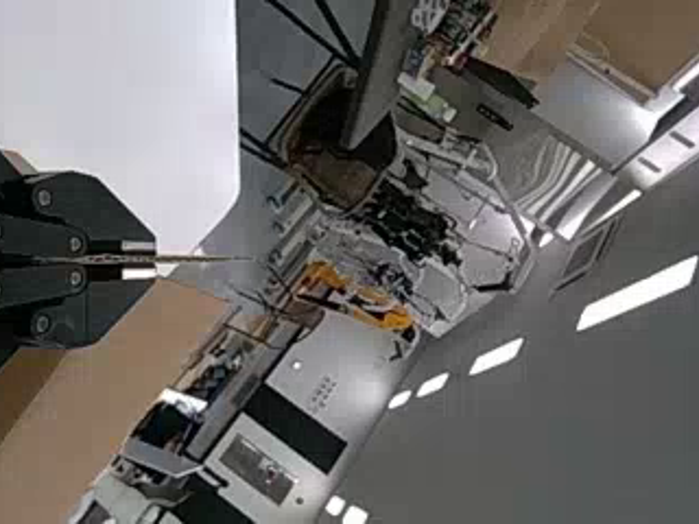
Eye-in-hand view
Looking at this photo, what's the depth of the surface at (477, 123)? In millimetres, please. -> About 4439 millimetres from the camera.
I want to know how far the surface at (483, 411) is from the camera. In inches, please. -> Maybe 202.0 inches.
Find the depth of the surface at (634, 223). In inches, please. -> Looks like 178.8 inches.
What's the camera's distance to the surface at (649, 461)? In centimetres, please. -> 250.9 centimetres or so.
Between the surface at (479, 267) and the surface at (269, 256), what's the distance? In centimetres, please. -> Close to 366.1 centimetres.
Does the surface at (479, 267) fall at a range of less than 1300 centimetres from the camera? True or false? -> true
